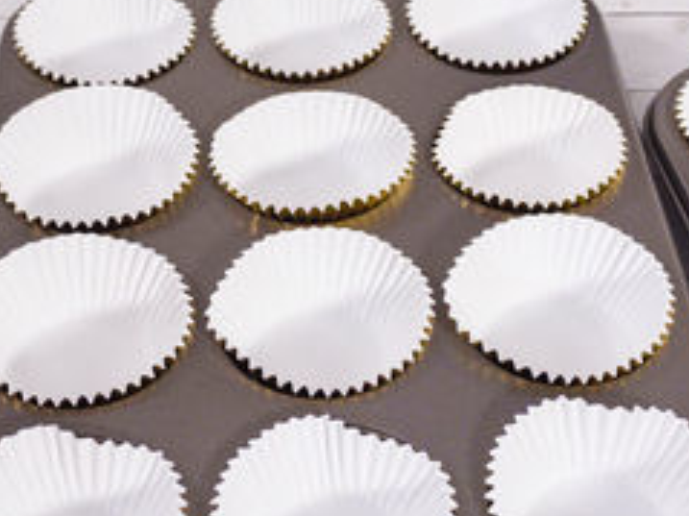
what's the real distance the pleated paper liner at 321,312 to the white cupcake liner at 560,298
[cm]
8.5
How long would the white cupcake liner at 560,298 be if I held it up to a ruler? [cm]
8.1
Tell me the width of the pleated paper liner at 321,312 in the real world. [cm]
7.8
